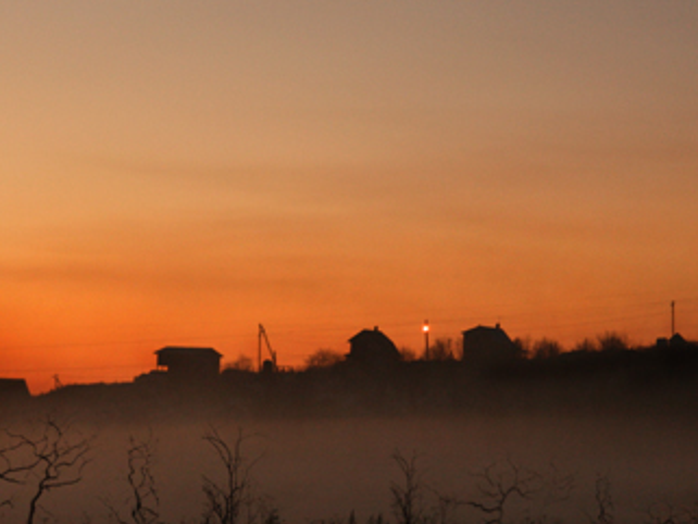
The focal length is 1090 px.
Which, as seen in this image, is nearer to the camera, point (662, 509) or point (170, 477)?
point (170, 477)

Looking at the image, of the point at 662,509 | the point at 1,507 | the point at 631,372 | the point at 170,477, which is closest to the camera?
the point at 1,507

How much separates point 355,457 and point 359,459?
0.45m

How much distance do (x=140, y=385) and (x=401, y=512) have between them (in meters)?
28.8

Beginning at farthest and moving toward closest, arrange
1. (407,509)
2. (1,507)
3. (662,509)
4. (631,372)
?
(631,372), (662,509), (407,509), (1,507)

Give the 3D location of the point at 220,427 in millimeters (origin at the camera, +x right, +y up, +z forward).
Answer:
(-6892, -8881, 57719)

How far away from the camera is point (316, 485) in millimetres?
52225

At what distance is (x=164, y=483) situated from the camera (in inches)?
1651

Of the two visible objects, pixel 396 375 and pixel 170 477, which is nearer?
pixel 170 477

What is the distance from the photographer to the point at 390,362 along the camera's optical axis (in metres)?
67.0

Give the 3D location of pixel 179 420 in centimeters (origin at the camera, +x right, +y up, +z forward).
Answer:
(-846, -792, 5359)

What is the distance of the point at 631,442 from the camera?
61264 mm

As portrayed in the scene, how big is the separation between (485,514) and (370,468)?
2430 cm

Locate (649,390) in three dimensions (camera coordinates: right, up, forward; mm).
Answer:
(17517, -7526, 63324)

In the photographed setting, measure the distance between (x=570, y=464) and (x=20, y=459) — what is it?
44876 mm

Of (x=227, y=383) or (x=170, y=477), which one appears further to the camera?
(x=227, y=383)

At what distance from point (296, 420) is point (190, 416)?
8.00 metres

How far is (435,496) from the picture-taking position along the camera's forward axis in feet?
96.1

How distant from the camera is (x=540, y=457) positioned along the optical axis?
60.1 m

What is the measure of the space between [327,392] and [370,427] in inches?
130

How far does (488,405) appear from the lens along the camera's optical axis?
2517 inches

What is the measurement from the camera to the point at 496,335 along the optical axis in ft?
246

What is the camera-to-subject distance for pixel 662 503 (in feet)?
180
